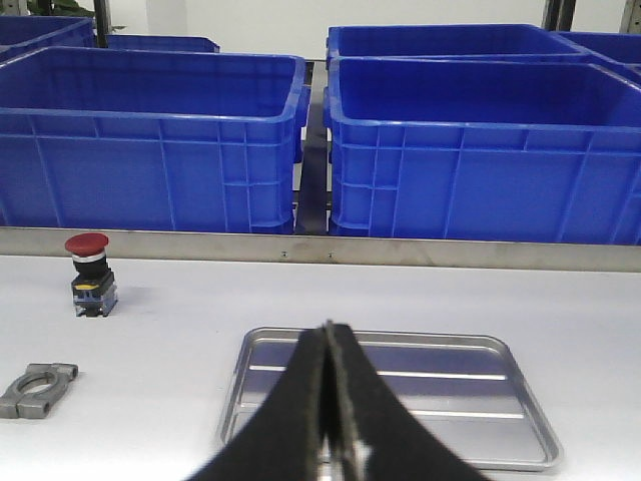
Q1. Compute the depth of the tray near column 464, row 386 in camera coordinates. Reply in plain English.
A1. Roughly 16 inches from the viewpoint.

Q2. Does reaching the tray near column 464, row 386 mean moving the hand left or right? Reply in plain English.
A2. That's right.

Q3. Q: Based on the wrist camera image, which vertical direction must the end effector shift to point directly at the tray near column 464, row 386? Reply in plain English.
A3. Down from the camera's view.

